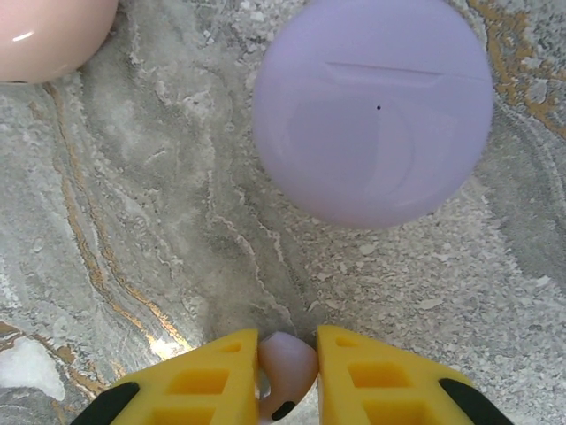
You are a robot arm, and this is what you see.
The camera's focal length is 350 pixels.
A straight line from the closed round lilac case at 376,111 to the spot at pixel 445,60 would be 1.6 cm long.
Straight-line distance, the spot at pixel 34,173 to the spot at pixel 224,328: 6.5 cm.
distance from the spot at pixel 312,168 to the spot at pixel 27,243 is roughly 8.1 cm
